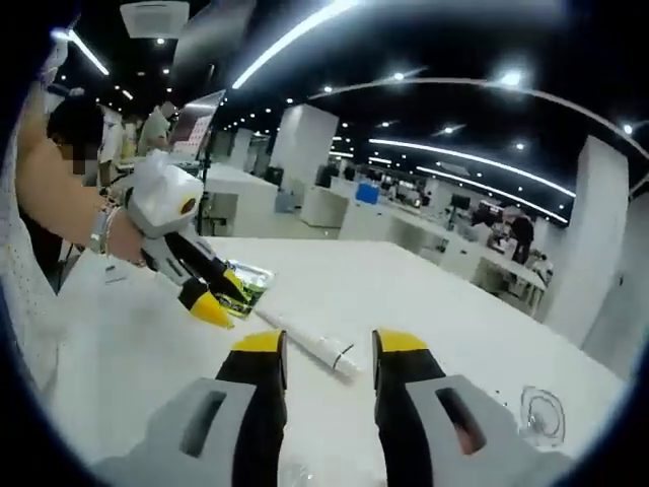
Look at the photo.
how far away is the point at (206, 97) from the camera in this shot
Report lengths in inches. 21.3in.
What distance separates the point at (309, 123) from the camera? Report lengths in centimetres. 434.3cm.
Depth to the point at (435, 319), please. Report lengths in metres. 0.448m.
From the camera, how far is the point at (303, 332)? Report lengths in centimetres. 29.6cm.
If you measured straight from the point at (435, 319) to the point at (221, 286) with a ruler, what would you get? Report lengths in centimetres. 46.4cm.
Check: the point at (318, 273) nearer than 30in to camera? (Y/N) Y.
